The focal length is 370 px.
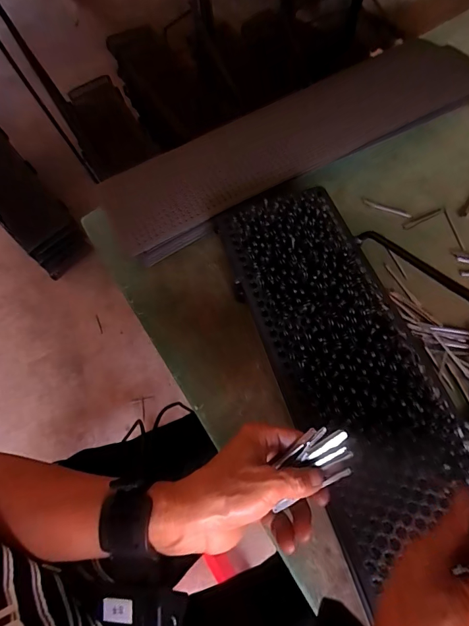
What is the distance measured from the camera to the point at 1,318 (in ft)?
3.61

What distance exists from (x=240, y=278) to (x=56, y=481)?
24.6cm

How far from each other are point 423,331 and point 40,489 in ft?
1.36

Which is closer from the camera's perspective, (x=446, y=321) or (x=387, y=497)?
(x=387, y=497)

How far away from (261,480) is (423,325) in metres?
0.29

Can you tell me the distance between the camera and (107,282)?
1126 millimetres

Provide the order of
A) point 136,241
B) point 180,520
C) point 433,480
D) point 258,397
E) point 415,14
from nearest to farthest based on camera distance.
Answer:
point 180,520 < point 433,480 < point 258,397 < point 136,241 < point 415,14

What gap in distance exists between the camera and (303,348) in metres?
0.37

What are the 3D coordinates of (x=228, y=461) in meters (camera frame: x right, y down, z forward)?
(-0.005, 0.105, 0.284)

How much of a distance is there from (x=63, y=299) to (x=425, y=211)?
1.00 meters

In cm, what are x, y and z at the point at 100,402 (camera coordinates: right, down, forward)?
(-36.4, 23.5, 104.4)

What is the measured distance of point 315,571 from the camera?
0.38m

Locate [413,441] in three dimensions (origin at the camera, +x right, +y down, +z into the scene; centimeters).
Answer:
(15.3, 10.8, 33.1)

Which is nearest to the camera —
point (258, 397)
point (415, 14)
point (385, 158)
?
point (258, 397)

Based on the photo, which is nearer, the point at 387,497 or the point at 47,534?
the point at 47,534

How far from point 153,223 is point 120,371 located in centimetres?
66.6

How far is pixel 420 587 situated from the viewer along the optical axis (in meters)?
0.24

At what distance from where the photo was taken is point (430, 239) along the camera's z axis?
1.657 feet

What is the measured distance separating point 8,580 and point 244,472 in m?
0.16

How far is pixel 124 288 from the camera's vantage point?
478 millimetres

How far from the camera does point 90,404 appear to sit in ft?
3.43

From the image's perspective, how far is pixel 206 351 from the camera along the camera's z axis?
1.479 ft

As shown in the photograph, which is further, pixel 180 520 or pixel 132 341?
pixel 132 341
